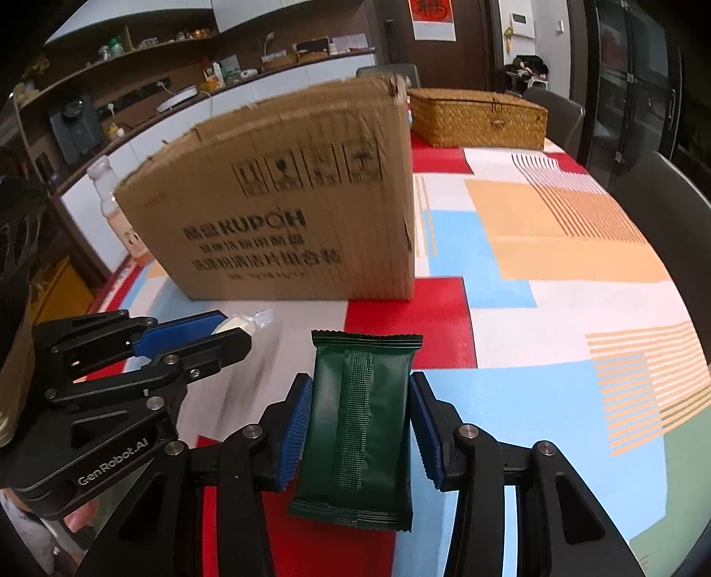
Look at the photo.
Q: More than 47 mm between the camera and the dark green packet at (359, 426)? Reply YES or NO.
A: YES
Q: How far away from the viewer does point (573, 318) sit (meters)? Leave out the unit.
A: 0.177
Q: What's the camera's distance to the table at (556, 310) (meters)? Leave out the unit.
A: 0.185
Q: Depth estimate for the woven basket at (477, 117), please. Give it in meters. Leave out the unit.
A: 0.358
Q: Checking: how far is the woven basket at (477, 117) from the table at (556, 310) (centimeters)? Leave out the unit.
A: 37.5
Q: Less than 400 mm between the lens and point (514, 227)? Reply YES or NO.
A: YES
